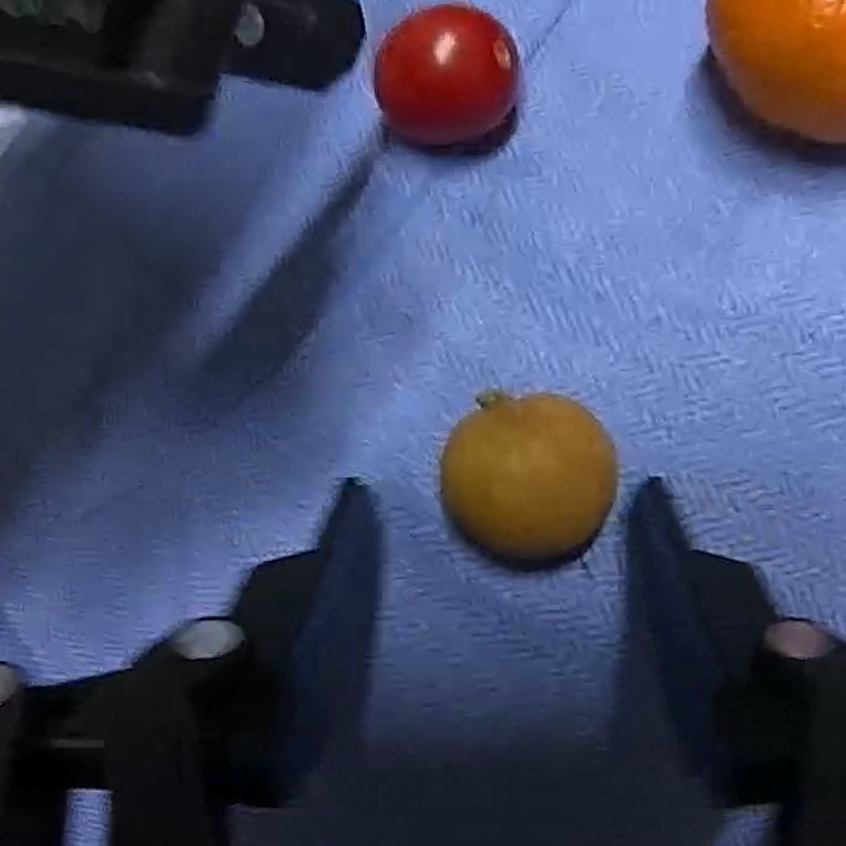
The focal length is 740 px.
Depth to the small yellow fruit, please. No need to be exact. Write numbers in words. Eleven centimetres.
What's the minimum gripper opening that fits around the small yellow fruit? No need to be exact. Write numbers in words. Three centimetres.
